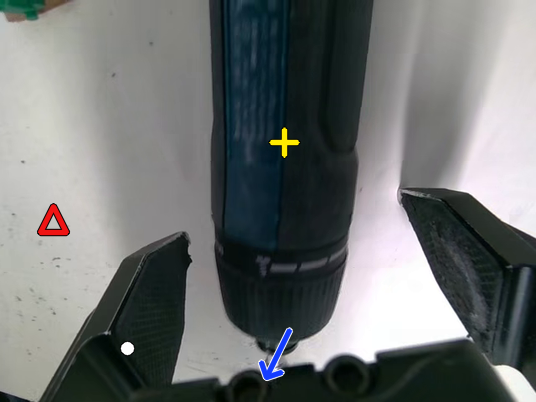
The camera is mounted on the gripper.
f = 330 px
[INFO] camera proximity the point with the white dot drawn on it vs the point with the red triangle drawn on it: The point with the white dot drawn on it
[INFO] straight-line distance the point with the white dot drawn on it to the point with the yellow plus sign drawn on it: 0.053 m
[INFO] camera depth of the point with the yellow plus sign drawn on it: 0.072 m
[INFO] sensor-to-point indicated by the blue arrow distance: 0.060 m
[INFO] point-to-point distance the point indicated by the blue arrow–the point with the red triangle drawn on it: 0.120 m
